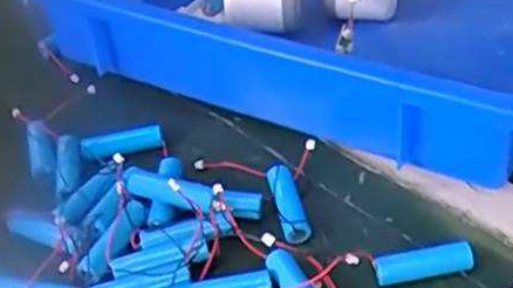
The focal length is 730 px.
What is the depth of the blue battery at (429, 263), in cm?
36.9
